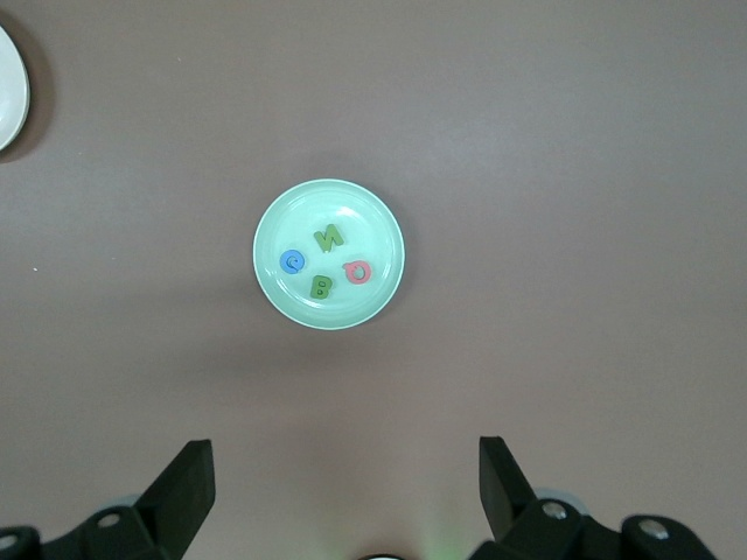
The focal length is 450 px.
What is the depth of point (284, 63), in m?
0.575
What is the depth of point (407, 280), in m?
0.619
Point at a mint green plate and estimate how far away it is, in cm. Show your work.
Location: (328, 239)
Edges: (253, 254), (404, 254)
Span in the image = 404 − 253 = 151 px
Actual span ≈ 19.8 cm
Distance from the camera = focal length × actual span ÷ span in the image = 450 × 19.8 ÷ 151 = 59.0 cm
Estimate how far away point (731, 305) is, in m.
0.614
